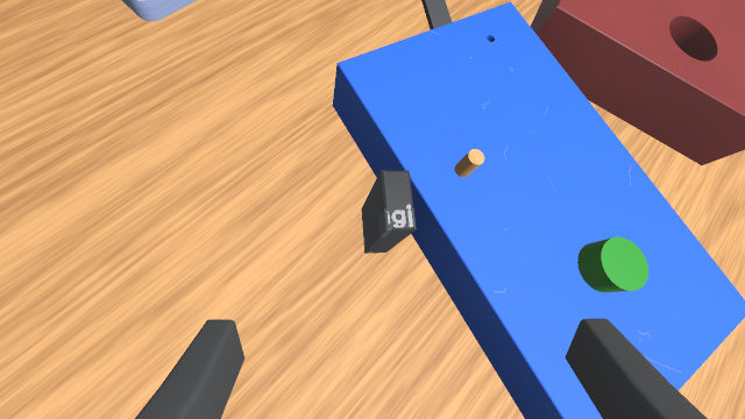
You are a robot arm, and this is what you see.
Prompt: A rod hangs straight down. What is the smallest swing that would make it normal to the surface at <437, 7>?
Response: roughly 0°

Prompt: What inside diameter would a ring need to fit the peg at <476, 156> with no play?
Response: roughly 0.7 cm

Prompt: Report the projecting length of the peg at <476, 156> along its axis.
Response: roughly 1.4 cm

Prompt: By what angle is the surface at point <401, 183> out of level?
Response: roughly 0°

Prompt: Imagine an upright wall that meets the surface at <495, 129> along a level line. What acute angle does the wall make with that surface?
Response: roughly 90°

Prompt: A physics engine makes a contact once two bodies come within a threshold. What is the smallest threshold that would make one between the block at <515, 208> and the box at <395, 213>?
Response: roughly 0.7 cm

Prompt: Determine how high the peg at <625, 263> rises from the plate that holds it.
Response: roughly 1.2 cm

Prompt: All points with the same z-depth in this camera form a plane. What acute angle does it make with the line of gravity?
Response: roughly 70°

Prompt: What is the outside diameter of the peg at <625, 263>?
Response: roughly 2.2 cm

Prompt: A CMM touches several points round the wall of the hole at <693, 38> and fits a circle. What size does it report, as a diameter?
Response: roughly 3.4 cm

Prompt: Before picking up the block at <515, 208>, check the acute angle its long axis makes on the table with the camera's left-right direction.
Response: roughly 59°

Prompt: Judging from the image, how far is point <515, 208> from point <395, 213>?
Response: roughly 6.3 cm

